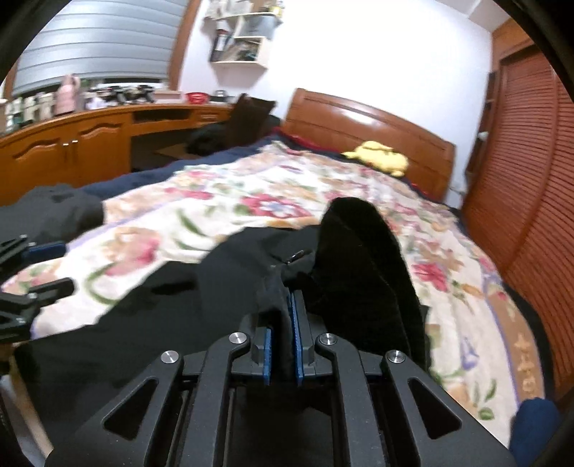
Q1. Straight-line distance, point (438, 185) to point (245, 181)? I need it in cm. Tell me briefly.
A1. The 3D distance between point (438, 185) and point (245, 181) comes to 157.6cm.

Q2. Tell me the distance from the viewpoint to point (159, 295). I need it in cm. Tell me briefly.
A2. The range from the camera to point (159, 295) is 27.9cm.

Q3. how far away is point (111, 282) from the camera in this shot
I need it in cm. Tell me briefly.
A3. Seen from the camera, point (111, 282) lies at a depth of 28.6cm.

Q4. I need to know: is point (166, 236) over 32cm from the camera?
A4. Yep.

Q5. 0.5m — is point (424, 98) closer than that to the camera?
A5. Nope.

